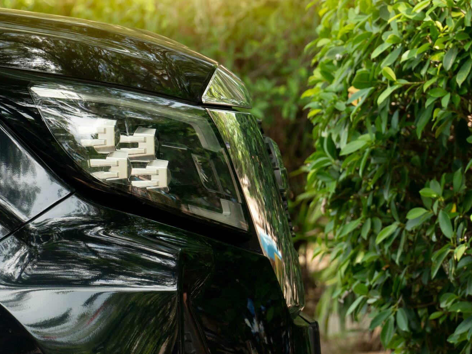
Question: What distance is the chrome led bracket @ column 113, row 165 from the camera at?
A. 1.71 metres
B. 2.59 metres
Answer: A

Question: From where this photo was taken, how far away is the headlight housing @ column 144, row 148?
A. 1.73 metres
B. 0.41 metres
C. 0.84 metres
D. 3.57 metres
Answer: A

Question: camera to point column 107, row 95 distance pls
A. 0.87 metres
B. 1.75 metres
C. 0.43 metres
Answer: B

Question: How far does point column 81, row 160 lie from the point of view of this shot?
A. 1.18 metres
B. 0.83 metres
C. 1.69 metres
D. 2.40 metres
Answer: C

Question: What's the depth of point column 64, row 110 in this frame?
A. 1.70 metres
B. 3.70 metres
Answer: A

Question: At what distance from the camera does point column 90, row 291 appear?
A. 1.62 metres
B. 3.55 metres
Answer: A

